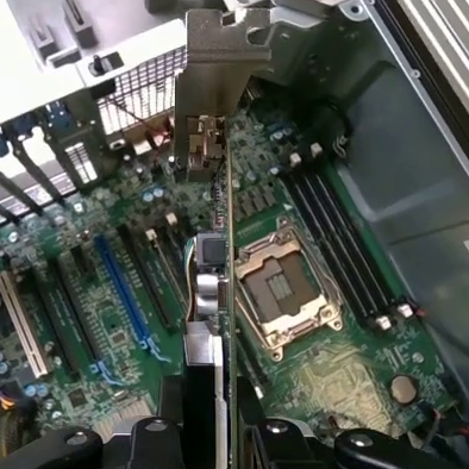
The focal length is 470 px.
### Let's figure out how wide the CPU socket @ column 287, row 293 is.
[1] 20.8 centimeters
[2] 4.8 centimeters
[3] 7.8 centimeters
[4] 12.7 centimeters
[3] 7.8 centimeters

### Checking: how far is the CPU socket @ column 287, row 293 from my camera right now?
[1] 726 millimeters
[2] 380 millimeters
[2] 380 millimeters

